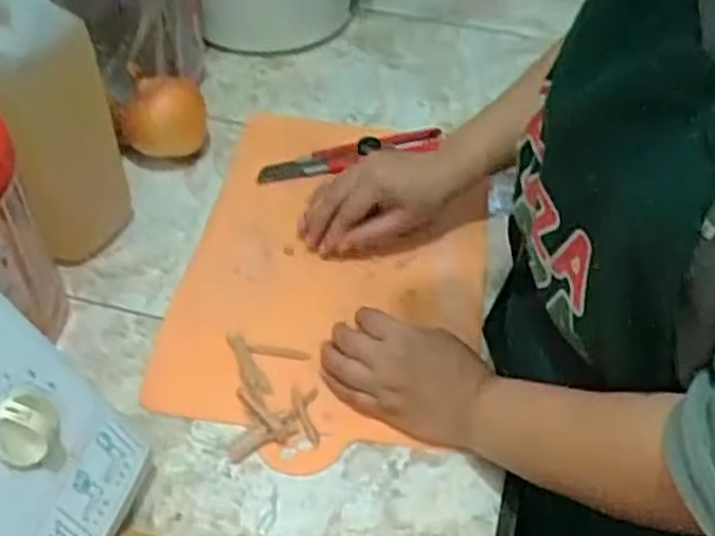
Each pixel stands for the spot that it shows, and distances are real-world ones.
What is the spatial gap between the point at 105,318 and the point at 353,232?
0.690 ft

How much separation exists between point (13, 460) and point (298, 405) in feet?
0.643

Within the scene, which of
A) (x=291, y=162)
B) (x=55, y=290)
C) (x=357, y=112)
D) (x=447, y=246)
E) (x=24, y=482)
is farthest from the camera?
(x=357, y=112)

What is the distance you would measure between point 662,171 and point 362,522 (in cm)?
29.3

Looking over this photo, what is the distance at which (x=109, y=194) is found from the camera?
65.9 centimetres

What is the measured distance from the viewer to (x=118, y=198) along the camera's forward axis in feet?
2.199

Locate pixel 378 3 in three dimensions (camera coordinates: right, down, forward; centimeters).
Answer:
(2.7, -33.3, 102.8)

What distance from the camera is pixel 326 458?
1.854ft

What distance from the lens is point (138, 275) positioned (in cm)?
68.7

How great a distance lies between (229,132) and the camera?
32.78 inches

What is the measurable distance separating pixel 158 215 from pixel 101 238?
0.220ft

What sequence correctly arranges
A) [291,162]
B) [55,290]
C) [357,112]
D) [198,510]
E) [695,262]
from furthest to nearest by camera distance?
[357,112] → [291,162] → [55,290] → [198,510] → [695,262]

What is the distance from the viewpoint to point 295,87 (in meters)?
0.903

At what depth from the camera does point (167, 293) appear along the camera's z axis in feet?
2.198

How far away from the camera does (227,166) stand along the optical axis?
0.778m

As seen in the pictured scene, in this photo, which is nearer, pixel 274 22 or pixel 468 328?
pixel 468 328

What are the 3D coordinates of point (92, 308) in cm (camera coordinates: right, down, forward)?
(-21.2, 3.3, 66.2)

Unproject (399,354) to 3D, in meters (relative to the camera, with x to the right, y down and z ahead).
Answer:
(0.028, 0.058, 0.544)

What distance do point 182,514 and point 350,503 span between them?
10.8 centimetres

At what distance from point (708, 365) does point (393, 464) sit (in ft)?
0.763

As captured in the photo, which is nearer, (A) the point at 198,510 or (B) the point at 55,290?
(A) the point at 198,510

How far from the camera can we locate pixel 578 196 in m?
0.424

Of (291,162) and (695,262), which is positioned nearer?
(695,262)
